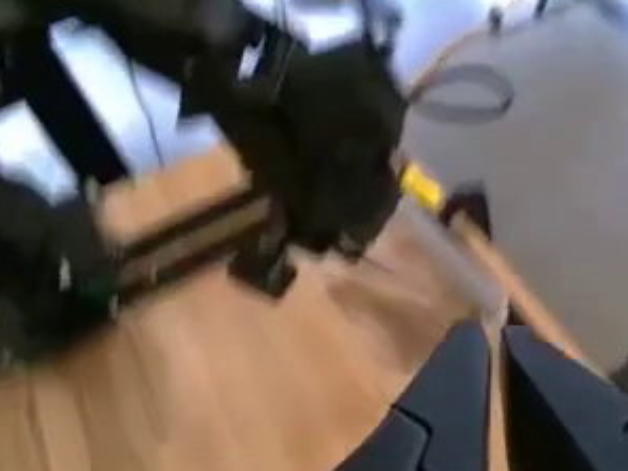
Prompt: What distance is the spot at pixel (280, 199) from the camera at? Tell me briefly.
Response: 0.527 metres or so.

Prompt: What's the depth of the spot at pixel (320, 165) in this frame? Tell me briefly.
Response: The camera is 0.489 metres from the spot at pixel (320, 165).

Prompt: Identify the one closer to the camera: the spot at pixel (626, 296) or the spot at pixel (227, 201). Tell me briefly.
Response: The spot at pixel (227, 201).

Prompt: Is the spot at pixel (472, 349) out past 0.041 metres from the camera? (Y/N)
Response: Y.

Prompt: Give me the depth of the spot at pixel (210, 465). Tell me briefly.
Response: It's about 0.613 metres away.

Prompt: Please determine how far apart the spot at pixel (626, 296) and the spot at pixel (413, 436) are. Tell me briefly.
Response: That's roughly 1.668 metres.

